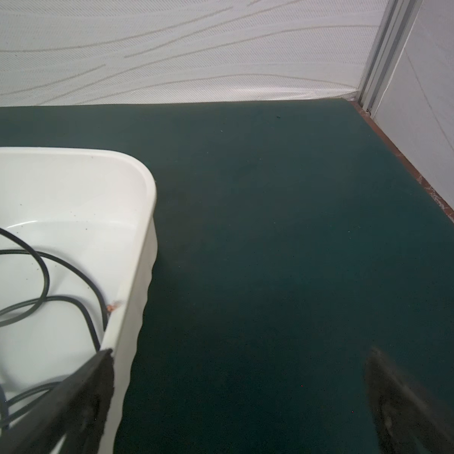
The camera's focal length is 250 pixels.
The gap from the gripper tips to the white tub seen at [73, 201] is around 0.204 m.
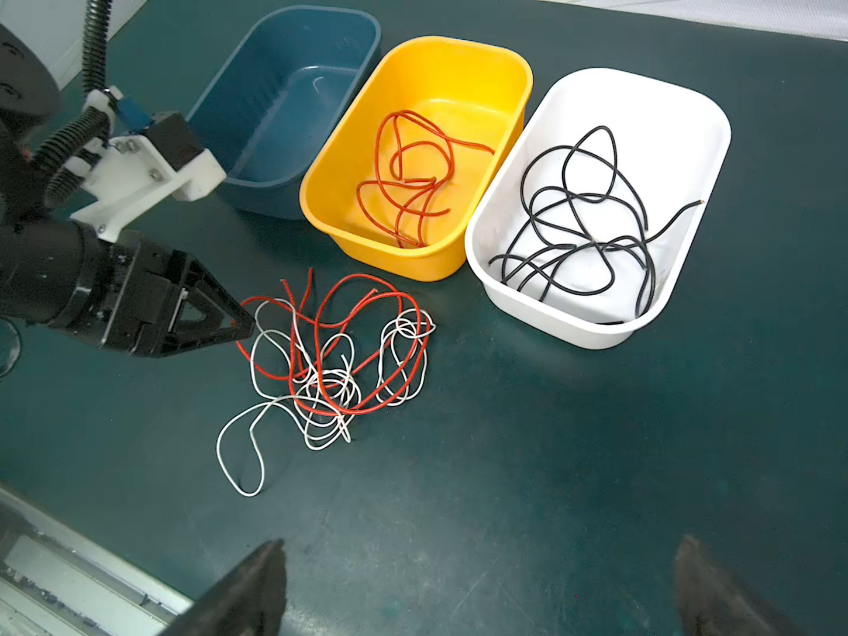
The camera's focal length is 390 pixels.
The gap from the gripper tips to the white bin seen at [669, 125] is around 0.432 m.
